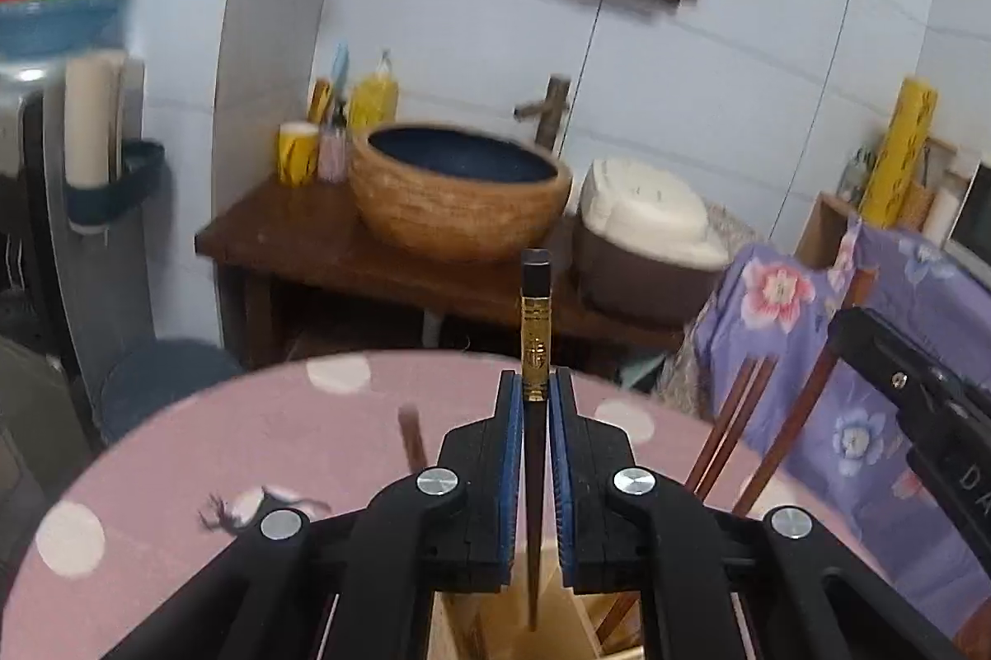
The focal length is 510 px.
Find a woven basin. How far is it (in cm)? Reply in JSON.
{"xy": [460, 189], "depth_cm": 69.5}
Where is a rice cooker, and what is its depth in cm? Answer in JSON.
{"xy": [650, 230], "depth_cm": 67.3}
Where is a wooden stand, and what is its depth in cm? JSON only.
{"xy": [337, 255], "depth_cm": 72.6}
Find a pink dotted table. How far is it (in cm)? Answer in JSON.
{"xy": [147, 535], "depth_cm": 25.7}
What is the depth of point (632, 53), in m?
1.029
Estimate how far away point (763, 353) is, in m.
0.746
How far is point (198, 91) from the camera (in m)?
0.633
